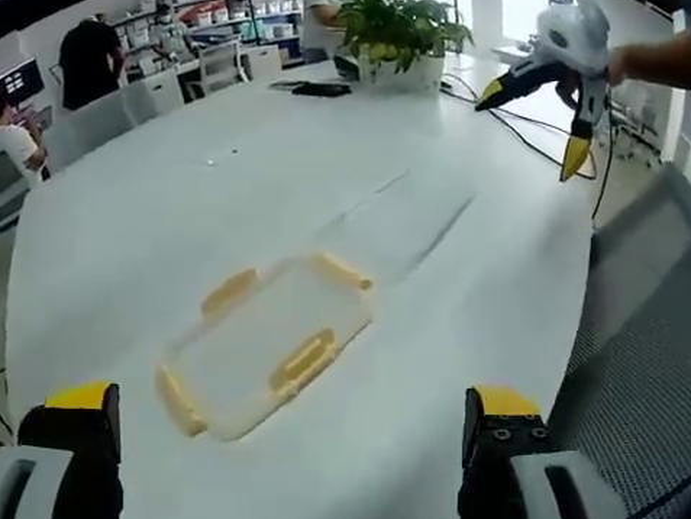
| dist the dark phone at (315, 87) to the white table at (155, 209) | 62.0 centimetres. |
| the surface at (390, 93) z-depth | 76.1 centimetres. |
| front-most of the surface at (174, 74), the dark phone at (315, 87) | The dark phone at (315, 87). |
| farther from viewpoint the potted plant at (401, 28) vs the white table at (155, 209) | The potted plant. |
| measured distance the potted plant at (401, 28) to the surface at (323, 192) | 59.5 centimetres. |
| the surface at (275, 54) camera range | 302.4 centimetres. |
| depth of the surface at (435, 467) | 17.1 centimetres. |
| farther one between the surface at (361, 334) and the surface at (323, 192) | The surface at (323, 192). |
